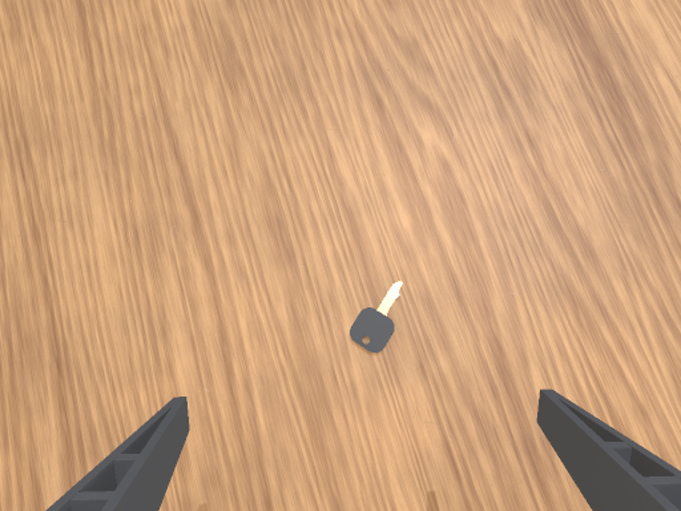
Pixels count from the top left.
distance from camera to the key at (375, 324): 246 mm
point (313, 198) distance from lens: 266 mm
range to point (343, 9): 288 mm
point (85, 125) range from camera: 290 mm
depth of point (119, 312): 265 mm
